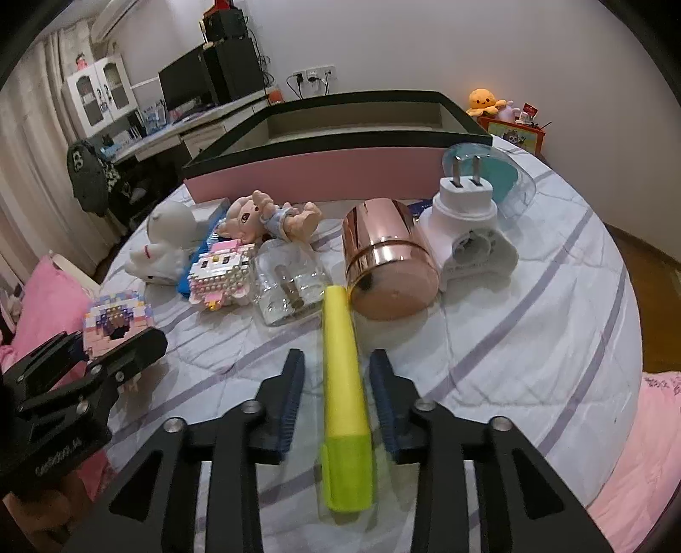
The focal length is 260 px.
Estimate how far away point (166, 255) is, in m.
0.165
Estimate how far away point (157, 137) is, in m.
1.038
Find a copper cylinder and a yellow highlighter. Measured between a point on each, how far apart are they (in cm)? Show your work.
Copper cylinder: pixel (391, 273), depth ≈ 11.4 cm
Yellow highlighter: pixel (346, 448), depth ≈ 7.6 cm
Difference across the image ≈ 6.4 cm
Depth difference = 11.4 - 7.6 = 3.8 cm
Distance = √(difference across the image² + depth difference²) = √(6.4² + 3.8²) = 7.4 cm
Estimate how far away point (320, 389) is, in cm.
11.6
